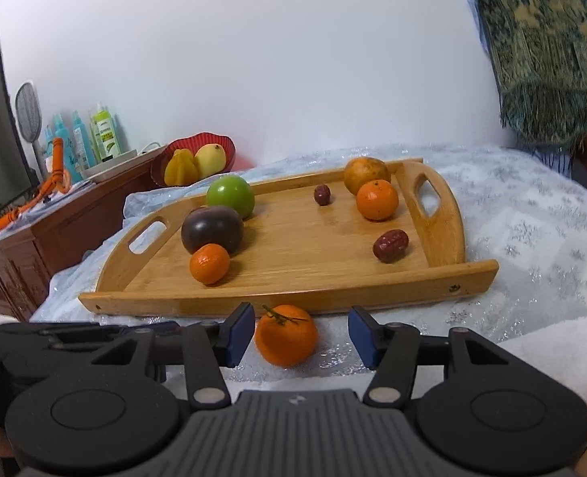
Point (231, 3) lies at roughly 61.5 cm from the camera.
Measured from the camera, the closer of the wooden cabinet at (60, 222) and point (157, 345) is point (157, 345).
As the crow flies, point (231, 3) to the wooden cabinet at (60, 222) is 68.4 cm.
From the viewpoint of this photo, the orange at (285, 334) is 17.4 cm away.
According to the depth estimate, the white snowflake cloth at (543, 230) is 21.7 cm from the camera.
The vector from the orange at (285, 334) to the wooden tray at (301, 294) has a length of 3.2 cm.
